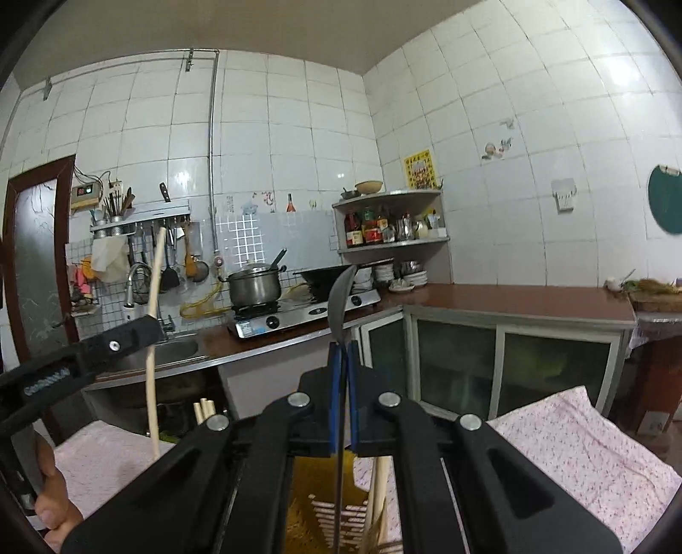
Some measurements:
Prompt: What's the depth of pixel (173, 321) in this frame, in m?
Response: 1.097 m.

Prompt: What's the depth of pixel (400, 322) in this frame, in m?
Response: 1.326 m.

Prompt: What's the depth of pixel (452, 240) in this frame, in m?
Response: 1.642 m.

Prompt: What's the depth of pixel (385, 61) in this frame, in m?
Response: 1.685 m.

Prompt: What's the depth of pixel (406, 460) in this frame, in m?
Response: 0.055 m.

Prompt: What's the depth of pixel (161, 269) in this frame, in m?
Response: 1.094 m.

